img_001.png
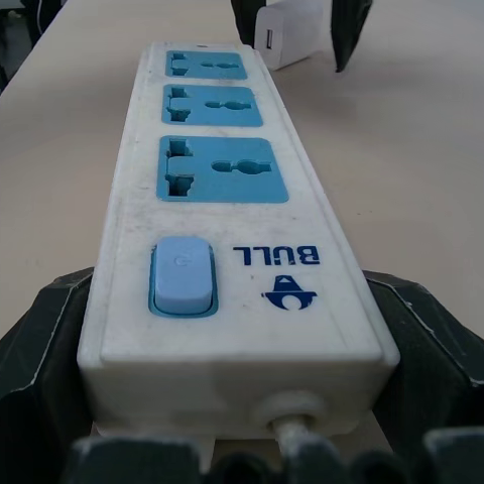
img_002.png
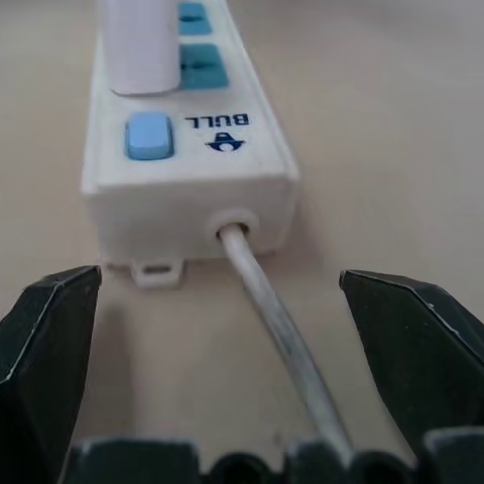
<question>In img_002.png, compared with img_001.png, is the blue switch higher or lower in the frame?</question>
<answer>Higher.</answer>
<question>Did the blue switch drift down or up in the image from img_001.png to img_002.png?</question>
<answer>Up.</answer>
